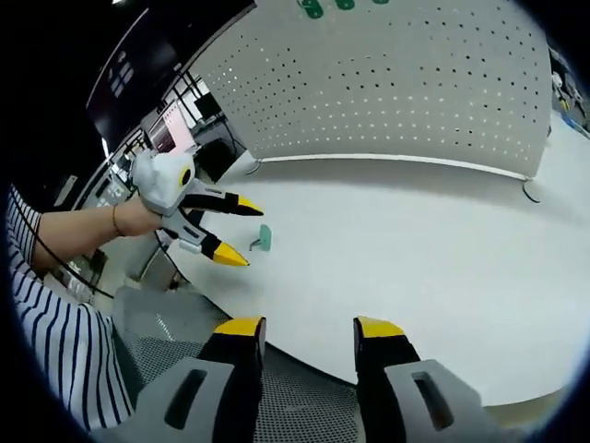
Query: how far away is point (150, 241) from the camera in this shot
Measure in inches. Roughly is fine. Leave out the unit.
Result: 51
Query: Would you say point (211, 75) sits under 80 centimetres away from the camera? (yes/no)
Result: Yes
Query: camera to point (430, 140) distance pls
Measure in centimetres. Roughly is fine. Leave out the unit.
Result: 27
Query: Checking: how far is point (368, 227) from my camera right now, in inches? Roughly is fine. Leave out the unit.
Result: 11
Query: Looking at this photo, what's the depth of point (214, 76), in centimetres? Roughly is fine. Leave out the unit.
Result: 33
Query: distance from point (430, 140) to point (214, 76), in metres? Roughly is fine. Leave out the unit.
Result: 0.49
